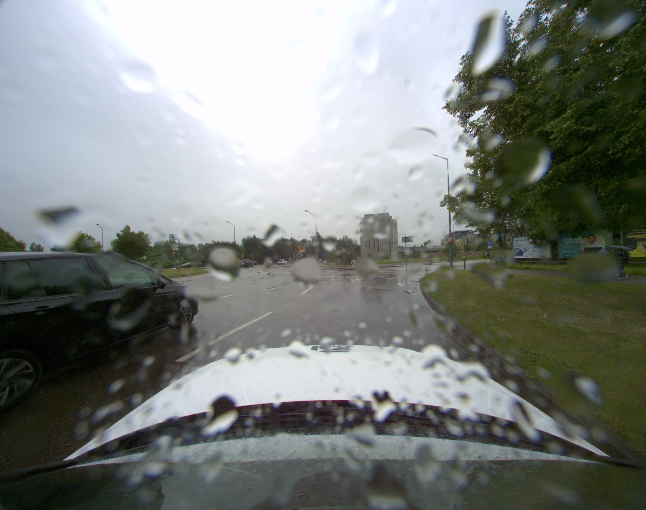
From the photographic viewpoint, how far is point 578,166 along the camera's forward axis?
4729mm

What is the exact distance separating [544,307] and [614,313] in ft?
4.28

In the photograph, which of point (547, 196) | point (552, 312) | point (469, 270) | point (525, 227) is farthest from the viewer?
point (469, 270)

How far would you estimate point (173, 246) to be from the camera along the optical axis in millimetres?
46580

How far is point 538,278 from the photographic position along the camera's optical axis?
13721 mm

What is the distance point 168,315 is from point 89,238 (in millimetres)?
78323

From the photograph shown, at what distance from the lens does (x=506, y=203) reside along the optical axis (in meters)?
12.6

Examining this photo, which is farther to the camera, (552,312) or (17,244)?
(17,244)

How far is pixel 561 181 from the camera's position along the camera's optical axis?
5.07 m

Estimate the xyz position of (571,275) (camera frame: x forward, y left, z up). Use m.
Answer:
(14.93, -15.09, -1.32)

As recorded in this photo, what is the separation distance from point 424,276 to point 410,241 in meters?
20.9

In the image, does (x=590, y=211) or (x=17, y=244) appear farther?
(x=17, y=244)

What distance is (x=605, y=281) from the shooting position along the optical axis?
446 inches

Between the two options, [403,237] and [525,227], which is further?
[403,237]

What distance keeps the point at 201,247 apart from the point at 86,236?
63.4 metres

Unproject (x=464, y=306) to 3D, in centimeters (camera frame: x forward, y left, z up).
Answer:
(628, -356, -136)

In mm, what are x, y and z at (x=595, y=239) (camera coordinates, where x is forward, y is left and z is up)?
(22685, -25187, 1288)

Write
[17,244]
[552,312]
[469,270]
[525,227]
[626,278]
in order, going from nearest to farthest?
[552,312]
[525,227]
[626,278]
[469,270]
[17,244]

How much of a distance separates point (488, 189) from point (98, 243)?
8086 centimetres

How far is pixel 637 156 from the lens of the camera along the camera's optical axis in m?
4.59

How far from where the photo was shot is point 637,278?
1225 cm

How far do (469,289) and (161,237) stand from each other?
2094cm

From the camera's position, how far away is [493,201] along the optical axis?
1242 cm
